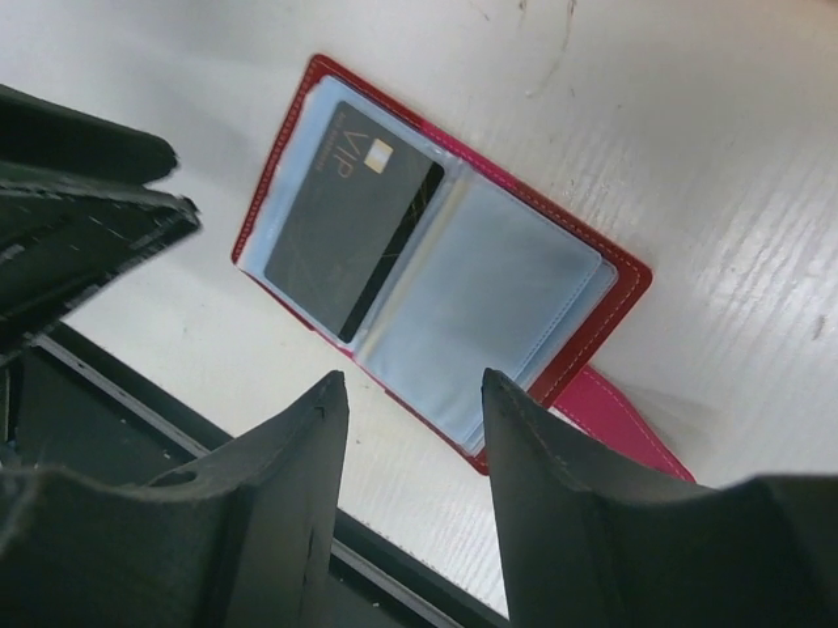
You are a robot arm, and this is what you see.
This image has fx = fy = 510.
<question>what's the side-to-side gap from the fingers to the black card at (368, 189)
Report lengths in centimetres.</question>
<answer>left by 1.9 cm</answer>
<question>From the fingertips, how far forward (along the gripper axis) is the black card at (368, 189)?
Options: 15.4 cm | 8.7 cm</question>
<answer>8.7 cm</answer>
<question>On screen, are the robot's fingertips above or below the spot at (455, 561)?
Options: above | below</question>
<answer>above</answer>
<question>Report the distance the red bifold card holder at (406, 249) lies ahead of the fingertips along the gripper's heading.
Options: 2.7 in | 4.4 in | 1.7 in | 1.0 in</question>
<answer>2.7 in</answer>
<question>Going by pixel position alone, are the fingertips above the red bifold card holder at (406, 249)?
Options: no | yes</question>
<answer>no</answer>
